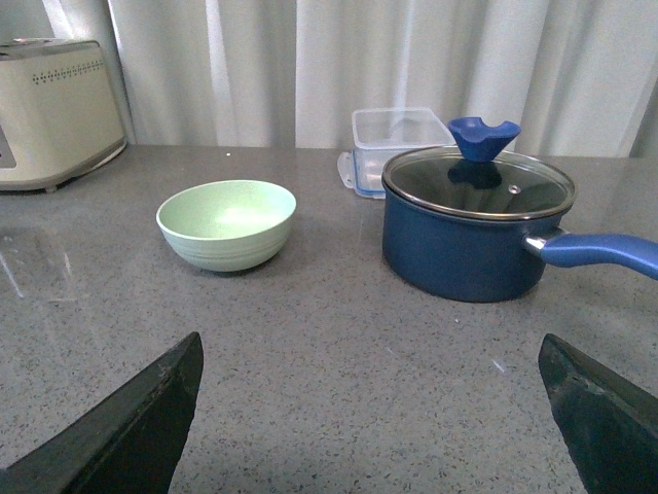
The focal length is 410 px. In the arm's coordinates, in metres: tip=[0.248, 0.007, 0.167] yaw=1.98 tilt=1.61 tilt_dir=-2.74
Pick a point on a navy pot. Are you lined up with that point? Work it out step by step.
Navy pot: pixel (463, 242)
Going straight down, the gripper lands: below the image
Error right in the image ≈ 0.095 m
Error up in the image ≈ 0.215 m
Image right, in the arm's axes = (cos(yaw), sin(yaw)) = (cos(1.98), sin(1.98)) = (-0.398, 0.917)
Image up, in the arm's axes = (-sin(yaw), cos(yaw)) = (-0.917, -0.398)
Move = error right × image right + error up × image up = 0.095 × (-0.398, 0.917) + 0.215 × (-0.917, -0.398) = (-0.235, 0.002) m
Goal = tip + move = (0.248, 0.007) + (-0.235, 0.002) = (0.013, 0.009) m
Distance to move = √((-0.235)² + 0.002²) = 0.235 m
Lined up (within 0.02 m)? 0.235 ≥ 0.02, so no
